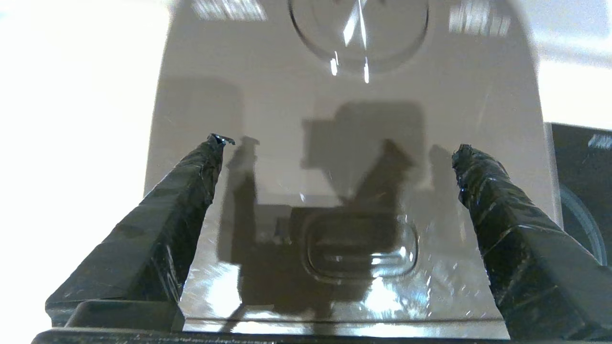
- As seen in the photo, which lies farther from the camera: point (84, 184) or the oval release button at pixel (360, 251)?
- point (84, 184)
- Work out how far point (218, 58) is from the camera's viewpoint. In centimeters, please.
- ~19.2 centimeters
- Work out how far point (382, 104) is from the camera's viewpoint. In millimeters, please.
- ~191 millimeters
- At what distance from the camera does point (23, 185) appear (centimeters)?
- ~34.2 centimeters
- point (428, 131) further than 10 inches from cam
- no
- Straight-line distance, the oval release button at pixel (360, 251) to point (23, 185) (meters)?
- ~0.380 meters
